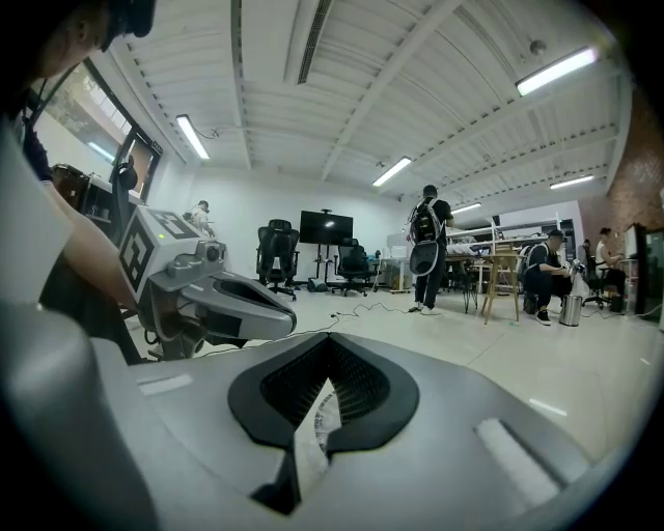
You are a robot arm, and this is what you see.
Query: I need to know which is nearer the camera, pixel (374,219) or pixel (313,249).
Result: pixel (313,249)
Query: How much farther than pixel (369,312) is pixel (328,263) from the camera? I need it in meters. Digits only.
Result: 1.94
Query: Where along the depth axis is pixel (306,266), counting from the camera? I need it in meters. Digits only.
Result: 3.61
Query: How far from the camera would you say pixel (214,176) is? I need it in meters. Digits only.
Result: 3.02
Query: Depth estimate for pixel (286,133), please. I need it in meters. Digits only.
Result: 2.31
